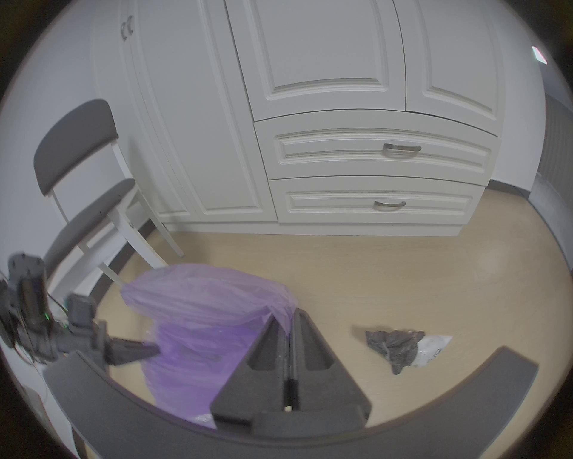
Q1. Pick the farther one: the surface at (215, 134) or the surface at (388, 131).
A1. The surface at (215, 134), it's more distant.

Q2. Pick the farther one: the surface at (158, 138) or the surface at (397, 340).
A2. The surface at (158, 138), it's more distant.

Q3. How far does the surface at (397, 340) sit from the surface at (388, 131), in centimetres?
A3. Close to 49.0 cm.

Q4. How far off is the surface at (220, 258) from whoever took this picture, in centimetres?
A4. 63.1 cm, roughly.

